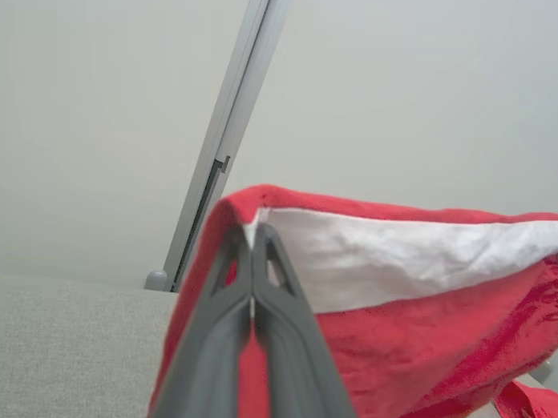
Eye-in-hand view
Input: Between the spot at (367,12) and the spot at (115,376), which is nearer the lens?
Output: spot at (115,376)
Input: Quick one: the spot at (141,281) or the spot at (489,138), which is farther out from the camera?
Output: spot at (489,138)
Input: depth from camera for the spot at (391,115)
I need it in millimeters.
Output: 812
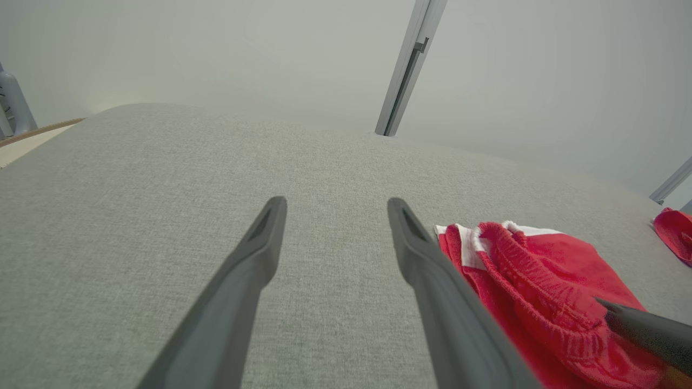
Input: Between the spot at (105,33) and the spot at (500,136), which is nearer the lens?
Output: spot at (105,33)
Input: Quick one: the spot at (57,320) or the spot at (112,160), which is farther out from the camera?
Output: spot at (112,160)
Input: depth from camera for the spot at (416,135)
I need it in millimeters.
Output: 778
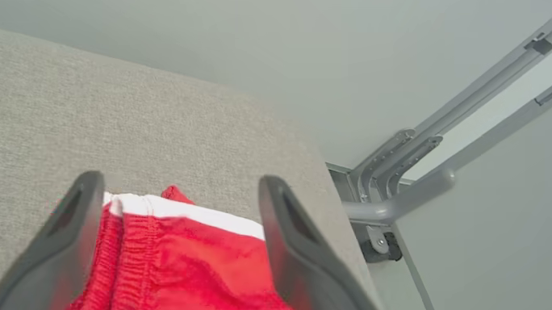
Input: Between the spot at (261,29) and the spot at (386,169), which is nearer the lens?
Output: spot at (261,29)
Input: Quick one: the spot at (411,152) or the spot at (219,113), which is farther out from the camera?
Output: spot at (411,152)
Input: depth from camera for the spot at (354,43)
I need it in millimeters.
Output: 726
